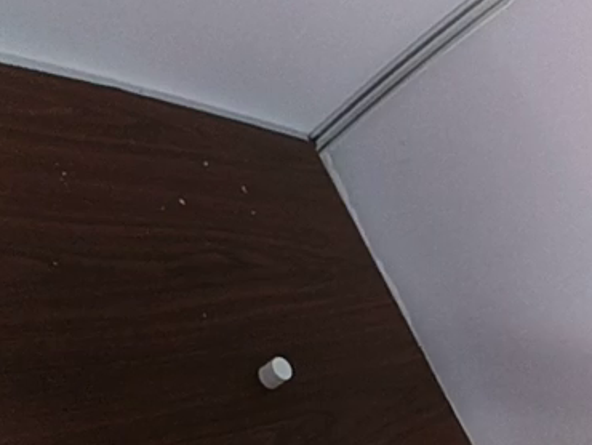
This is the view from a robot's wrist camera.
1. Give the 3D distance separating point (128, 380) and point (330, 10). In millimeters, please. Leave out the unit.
530
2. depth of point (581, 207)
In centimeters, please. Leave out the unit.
65.9
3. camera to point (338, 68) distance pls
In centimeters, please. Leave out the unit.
81.1
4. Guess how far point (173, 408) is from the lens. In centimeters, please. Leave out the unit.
40.7
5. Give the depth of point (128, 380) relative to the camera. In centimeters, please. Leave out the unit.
39.6
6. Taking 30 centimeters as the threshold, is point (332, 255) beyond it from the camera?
Yep
